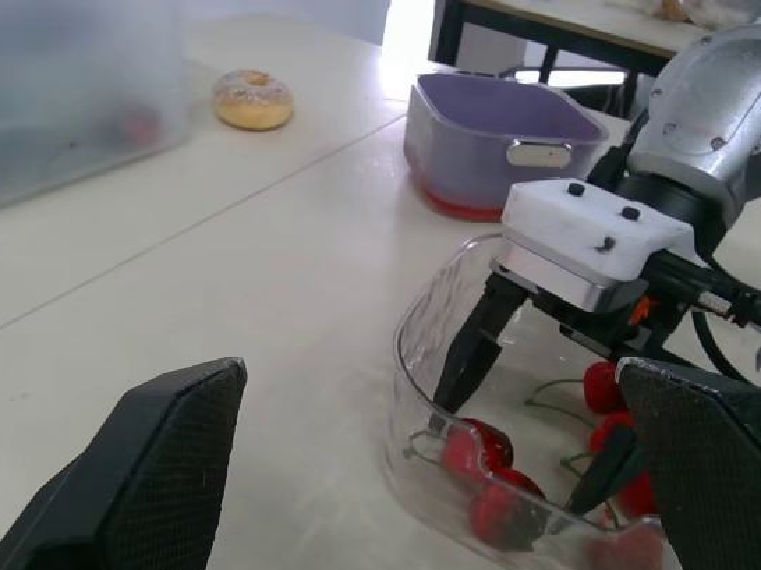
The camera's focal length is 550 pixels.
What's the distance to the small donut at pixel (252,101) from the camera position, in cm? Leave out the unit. 51.1
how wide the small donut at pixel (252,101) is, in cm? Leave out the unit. 7.4
